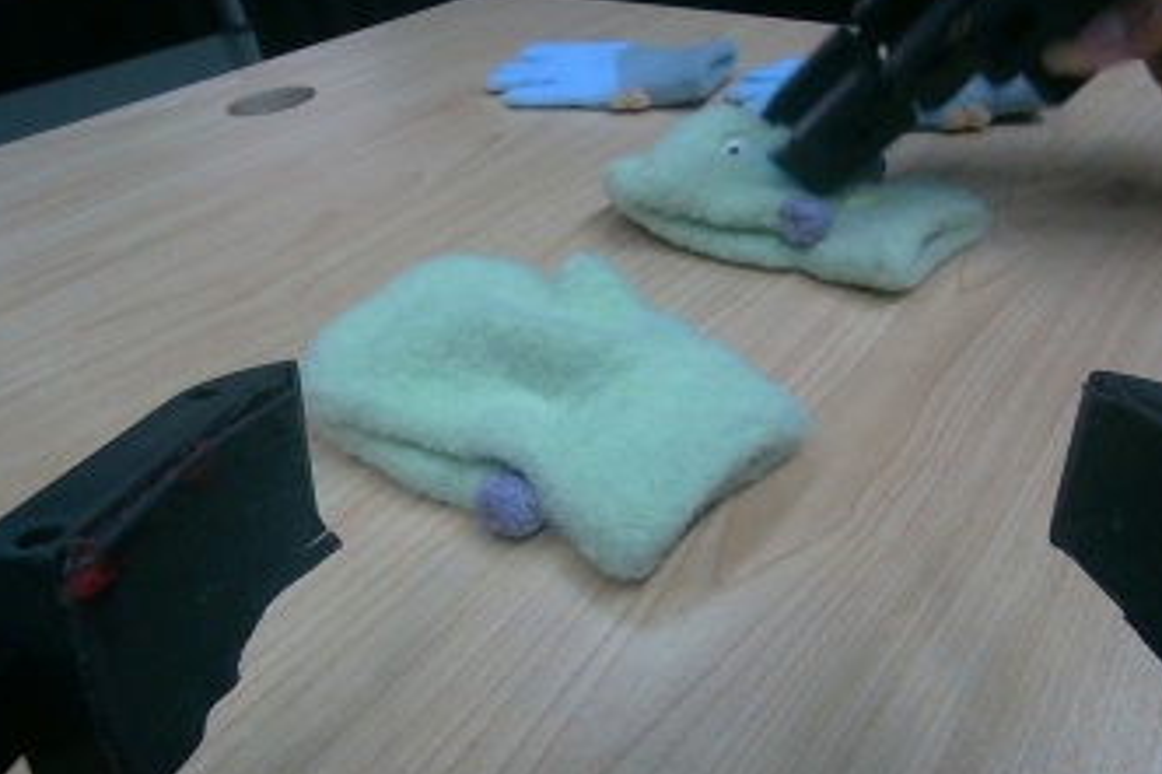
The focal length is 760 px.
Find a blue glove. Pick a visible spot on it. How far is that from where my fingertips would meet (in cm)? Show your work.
Where the fingertips would meet: at (677, 418), depth ≈ 11.4 cm
Blue glove: at (565, 75), depth ≈ 39.3 cm
Ahead = object depth − fingertip depth = 39.3 − 11.4 = 27.9 cm
Right of the fingertips ≈ -3.4 cm
Down from the fingertips ≈ -15.9 cm
Total distance = √(ahead² + right² + down²) = √(27.9² + (-3.4)² + (-15.9)²) = 32.3 cm
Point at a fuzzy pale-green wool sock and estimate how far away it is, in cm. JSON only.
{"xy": [526, 394], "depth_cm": 18.0}
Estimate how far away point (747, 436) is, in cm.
16.3
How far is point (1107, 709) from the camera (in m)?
0.13
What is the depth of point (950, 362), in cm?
20.1
